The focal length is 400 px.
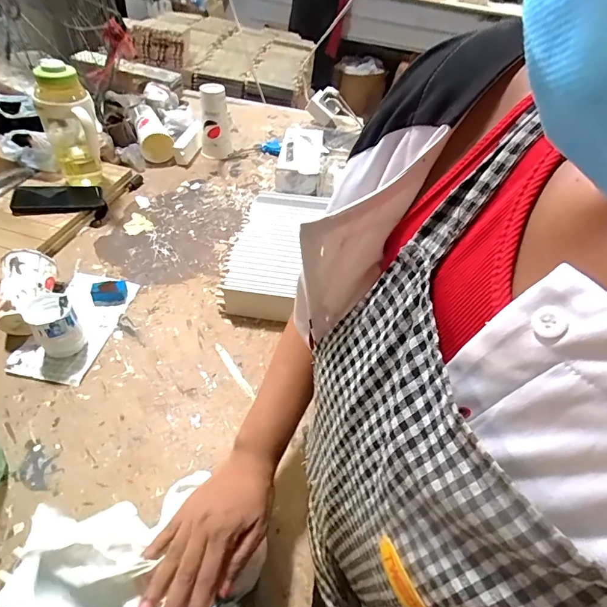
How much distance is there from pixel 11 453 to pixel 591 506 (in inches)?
24.85

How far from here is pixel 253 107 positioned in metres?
1.409

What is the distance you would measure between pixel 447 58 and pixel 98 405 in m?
0.586

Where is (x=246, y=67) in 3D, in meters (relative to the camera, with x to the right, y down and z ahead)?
(-0.307, -1.254, 2.127)

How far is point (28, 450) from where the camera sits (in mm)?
516

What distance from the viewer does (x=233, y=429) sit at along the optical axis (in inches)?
22.00

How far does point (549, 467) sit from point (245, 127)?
1328 mm

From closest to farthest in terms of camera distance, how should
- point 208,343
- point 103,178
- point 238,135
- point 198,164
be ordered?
point 208,343
point 103,178
point 198,164
point 238,135

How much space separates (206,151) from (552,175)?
3.522 ft

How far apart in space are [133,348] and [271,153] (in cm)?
76.6

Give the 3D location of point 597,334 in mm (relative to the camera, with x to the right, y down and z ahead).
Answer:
(109, 12, 151)

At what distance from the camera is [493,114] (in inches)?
8.85

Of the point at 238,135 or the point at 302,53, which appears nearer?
the point at 238,135

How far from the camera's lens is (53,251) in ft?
2.597

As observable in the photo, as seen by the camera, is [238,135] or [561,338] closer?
[561,338]

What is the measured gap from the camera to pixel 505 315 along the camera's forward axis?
0.587 feet

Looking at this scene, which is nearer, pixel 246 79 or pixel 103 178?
pixel 103 178

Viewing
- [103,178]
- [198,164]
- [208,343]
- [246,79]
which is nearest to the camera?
[208,343]

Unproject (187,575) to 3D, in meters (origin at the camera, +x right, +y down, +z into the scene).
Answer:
(-0.104, 0.243, 0.348)

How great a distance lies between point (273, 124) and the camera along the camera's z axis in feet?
4.414

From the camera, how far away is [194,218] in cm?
91.8

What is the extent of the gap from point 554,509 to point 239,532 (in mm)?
300

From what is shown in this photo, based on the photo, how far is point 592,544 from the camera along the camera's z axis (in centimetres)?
15.8
